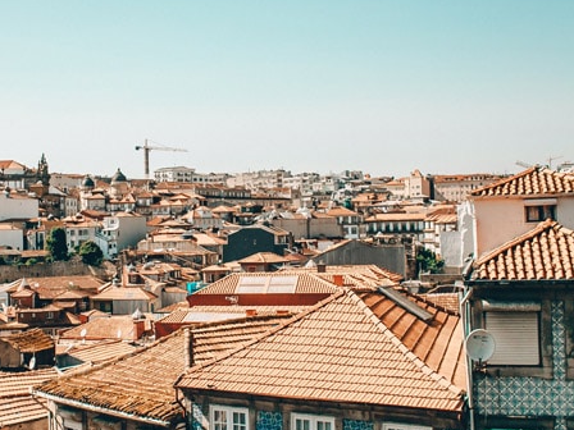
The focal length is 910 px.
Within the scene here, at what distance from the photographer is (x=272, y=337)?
17047 mm

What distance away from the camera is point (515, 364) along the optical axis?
564 inches

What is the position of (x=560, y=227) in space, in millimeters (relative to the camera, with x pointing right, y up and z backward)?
(4513, -215, -15783)

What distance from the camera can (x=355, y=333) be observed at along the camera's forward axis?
1633 centimetres

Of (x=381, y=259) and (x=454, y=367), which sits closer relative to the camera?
(x=454, y=367)

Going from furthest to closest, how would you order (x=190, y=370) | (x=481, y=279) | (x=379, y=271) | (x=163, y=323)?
(x=379, y=271), (x=163, y=323), (x=190, y=370), (x=481, y=279)

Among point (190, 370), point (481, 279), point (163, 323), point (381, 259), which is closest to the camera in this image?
point (481, 279)

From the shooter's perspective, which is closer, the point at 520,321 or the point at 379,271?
the point at 520,321

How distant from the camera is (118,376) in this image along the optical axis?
19.0 meters

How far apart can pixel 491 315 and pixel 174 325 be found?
19976mm

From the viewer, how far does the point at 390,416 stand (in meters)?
14.7

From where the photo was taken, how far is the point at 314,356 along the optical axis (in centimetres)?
1613

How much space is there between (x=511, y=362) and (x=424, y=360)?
1.76 metres

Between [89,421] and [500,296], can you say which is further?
[89,421]

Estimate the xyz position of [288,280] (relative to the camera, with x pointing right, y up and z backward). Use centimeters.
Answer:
(5, -264, -3657)

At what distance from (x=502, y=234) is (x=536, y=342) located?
5215 mm

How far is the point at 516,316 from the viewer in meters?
14.4

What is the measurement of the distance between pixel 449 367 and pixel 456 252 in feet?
64.3

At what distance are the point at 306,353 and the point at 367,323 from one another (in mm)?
1215

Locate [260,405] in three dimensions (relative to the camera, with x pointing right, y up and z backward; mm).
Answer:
(-464, -3310, -15839)

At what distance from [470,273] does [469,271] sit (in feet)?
0.09

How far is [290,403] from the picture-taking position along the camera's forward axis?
50.9ft

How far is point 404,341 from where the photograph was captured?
16149 mm
